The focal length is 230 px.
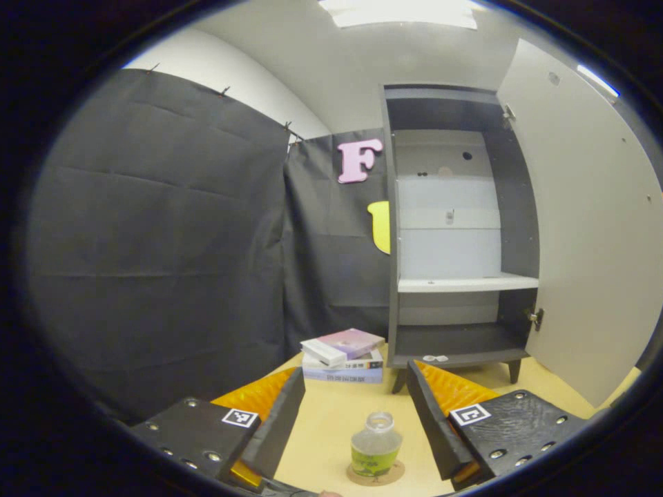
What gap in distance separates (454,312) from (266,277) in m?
0.928

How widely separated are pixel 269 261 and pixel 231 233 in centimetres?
28.5

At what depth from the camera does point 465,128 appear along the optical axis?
616 millimetres

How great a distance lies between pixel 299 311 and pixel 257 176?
35.60 inches

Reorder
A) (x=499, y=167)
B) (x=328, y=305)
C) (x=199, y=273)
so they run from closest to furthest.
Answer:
(x=499, y=167) < (x=199, y=273) < (x=328, y=305)

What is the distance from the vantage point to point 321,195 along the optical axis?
1271 mm

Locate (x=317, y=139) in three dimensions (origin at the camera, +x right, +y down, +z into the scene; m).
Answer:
(-0.116, -0.884, 1.406)

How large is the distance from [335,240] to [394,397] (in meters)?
0.898

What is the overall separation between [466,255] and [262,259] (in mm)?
962

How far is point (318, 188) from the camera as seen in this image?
4.234ft

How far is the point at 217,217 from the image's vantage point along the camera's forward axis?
0.920m

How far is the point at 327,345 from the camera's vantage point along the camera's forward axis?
663mm

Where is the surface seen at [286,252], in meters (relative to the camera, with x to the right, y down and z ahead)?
(-0.263, 0.025, 1.258)

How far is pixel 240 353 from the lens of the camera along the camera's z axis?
0.904 meters

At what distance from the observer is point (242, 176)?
1.056 m

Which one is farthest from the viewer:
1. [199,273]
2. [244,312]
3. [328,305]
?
[328,305]

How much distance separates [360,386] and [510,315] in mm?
520

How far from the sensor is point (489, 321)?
0.588m

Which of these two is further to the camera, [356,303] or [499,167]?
[356,303]

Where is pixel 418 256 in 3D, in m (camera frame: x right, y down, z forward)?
(0.297, 0.031, 0.709)

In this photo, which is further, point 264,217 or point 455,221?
point 264,217

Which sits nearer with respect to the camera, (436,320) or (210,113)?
(436,320)

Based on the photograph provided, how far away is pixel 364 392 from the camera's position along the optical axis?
1.630ft
